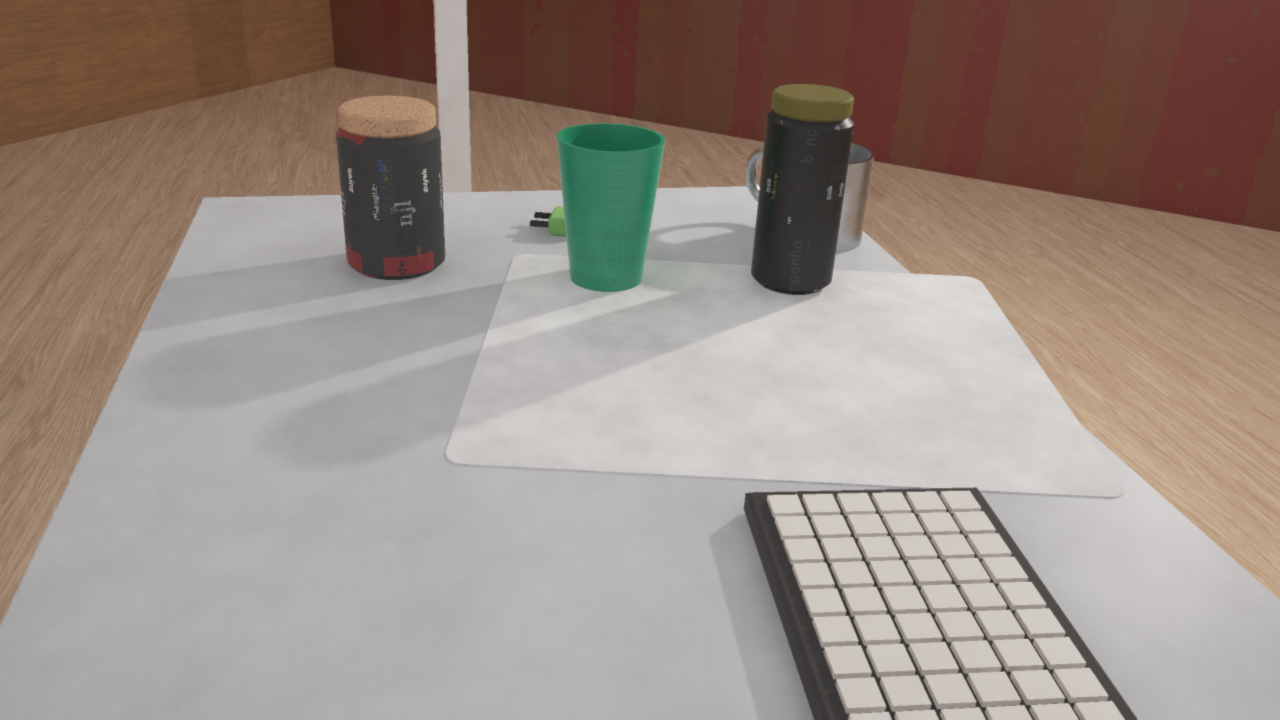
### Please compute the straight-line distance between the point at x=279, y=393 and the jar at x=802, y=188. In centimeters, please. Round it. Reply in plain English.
Roughly 40 centimeters.

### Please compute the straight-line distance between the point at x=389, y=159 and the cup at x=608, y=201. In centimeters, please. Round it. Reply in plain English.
Roughly 16 centimeters.

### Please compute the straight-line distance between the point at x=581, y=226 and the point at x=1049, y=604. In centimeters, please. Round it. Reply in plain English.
Roughly 44 centimeters.

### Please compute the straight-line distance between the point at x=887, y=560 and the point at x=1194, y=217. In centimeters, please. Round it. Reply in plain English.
Roughly 333 centimeters.

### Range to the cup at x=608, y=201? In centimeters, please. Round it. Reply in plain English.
Looks like 78 centimeters.

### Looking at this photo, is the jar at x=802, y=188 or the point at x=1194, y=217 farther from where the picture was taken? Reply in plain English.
the point at x=1194, y=217

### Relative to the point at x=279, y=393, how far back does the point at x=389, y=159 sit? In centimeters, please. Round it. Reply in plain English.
Just about 12 centimeters.

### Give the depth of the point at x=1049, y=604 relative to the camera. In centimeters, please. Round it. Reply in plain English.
It's about 49 centimeters away.

